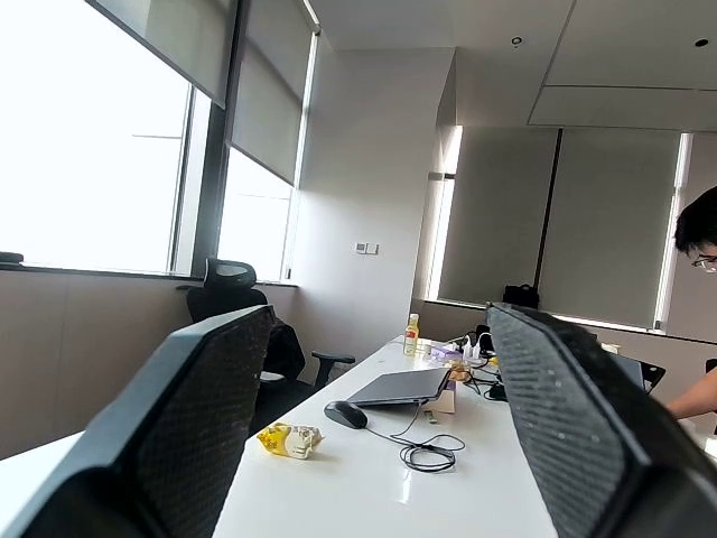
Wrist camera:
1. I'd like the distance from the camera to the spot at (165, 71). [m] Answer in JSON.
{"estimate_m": 1.492}
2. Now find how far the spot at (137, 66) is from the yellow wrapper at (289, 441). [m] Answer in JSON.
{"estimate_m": 1.630}
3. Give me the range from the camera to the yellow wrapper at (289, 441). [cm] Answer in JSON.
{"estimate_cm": 55.5}
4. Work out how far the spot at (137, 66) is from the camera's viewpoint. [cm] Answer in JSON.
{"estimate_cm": 137.1}
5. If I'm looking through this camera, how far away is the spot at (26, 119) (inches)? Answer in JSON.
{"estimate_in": 40.8}
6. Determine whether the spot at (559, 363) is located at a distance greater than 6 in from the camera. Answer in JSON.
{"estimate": false}
